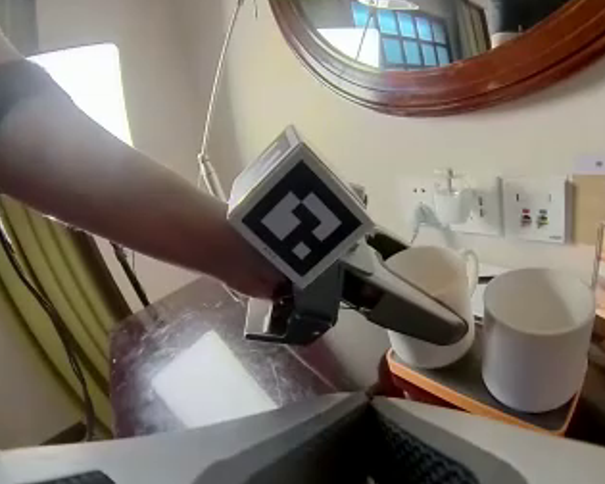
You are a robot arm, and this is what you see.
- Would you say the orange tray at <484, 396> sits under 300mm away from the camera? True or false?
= true
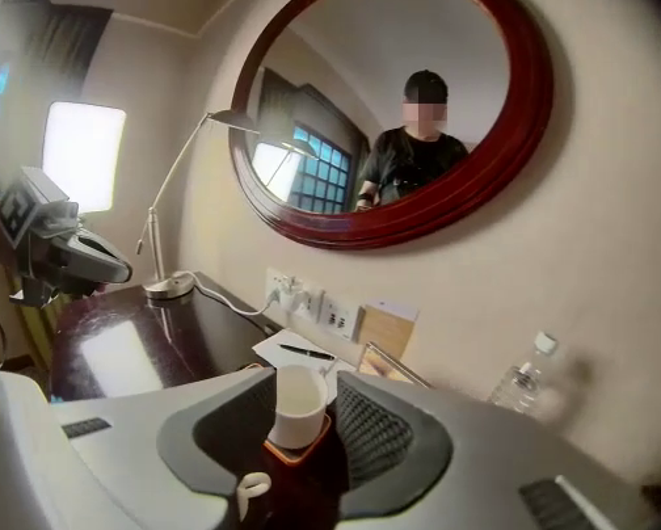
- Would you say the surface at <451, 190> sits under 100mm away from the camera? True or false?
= false
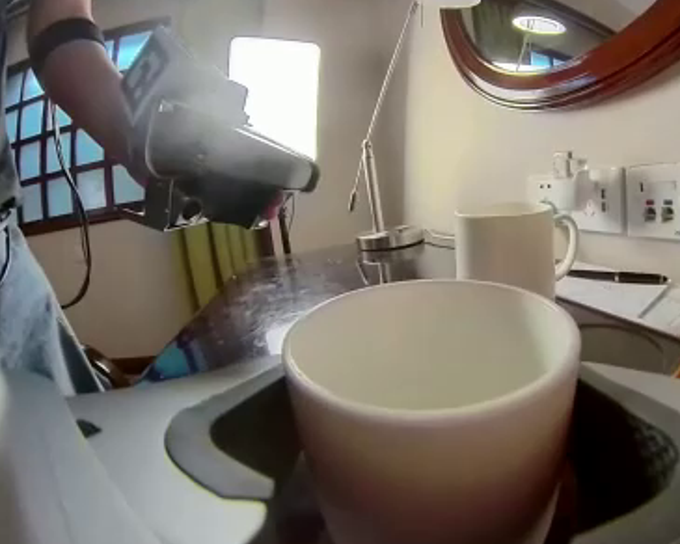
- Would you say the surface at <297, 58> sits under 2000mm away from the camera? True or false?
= true
